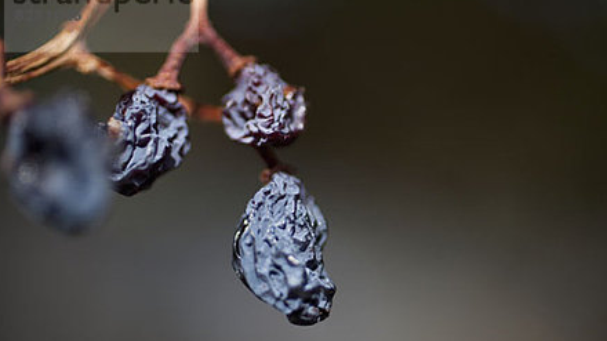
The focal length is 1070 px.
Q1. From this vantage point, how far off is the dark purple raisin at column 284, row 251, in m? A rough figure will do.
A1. 0.09 meters

